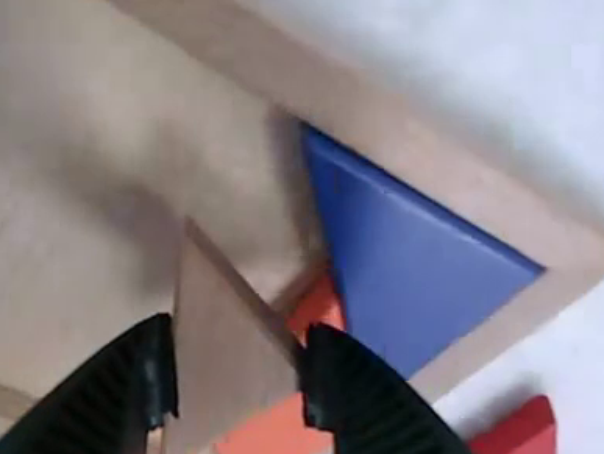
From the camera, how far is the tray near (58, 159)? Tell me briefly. The tray near (58, 159) appears at a camera distance of 12.2 cm.
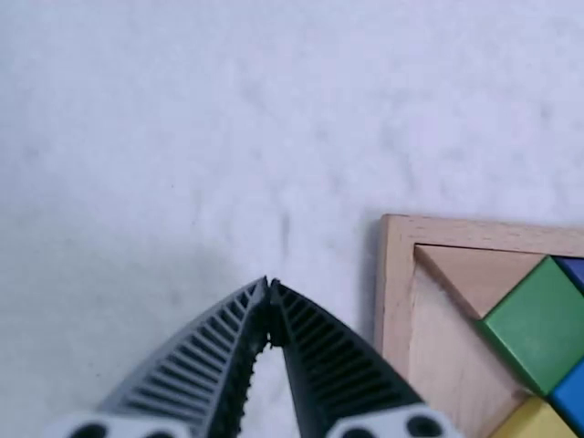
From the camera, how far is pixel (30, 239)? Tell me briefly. Pixel (30, 239) appears at a camera distance of 13.5 cm.
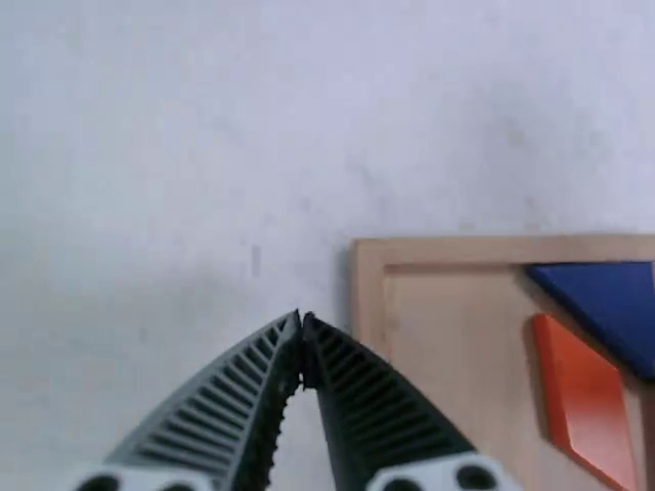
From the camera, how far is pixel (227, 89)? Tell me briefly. Pixel (227, 89) appears at a camera distance of 16.4 cm.
